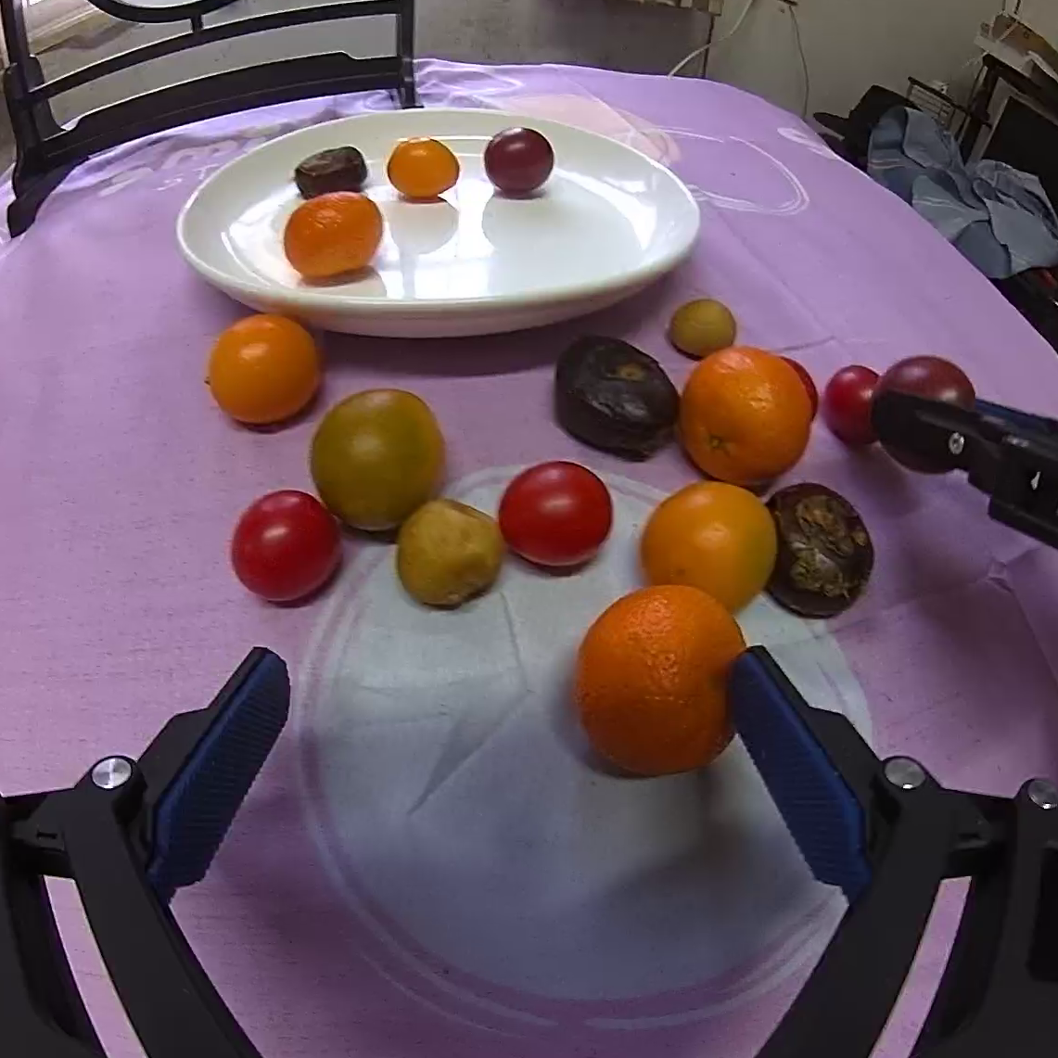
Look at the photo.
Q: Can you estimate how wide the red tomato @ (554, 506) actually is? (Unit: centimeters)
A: approximately 2.9 centimetres
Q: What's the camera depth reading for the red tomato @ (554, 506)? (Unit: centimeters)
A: approximately 14.7 centimetres
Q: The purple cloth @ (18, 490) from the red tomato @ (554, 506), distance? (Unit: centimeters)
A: approximately 19.9 centimetres
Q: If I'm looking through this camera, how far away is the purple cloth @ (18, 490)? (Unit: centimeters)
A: approximately 15.8 centimetres
